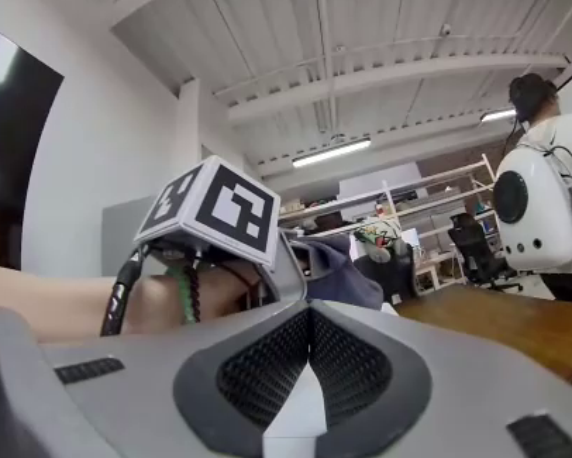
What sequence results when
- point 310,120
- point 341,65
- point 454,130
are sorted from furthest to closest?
point 454,130 → point 310,120 → point 341,65

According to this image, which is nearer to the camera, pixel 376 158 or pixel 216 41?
pixel 216 41

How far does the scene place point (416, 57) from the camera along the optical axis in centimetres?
163.3

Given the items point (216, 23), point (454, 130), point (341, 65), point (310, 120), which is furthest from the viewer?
point (454, 130)

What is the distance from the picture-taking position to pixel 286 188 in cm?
394.8

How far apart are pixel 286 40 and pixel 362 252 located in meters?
1.984

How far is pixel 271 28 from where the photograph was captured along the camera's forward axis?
50.82 inches

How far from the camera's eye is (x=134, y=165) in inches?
46.23

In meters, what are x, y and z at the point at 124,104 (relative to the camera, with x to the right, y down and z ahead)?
(-1.084, -0.748, 1.076)

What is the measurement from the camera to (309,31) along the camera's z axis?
1.347 metres

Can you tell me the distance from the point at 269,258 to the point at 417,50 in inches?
109.54

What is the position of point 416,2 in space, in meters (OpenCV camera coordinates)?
(1.102, -1.937, 0.980)

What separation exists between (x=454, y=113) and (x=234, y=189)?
15.019 feet

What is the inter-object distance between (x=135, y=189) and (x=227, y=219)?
4.575ft

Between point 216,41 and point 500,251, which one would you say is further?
point 500,251

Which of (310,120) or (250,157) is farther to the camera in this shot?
(250,157)

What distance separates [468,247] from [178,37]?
11.627ft

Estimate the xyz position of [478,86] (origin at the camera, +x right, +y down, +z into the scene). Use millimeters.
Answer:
(3015, -2130, 2044)

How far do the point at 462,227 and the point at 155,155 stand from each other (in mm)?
3044

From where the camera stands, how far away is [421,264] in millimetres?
2090

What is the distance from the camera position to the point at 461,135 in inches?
124.21

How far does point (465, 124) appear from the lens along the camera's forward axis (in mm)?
2886

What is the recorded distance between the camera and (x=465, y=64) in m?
1.523
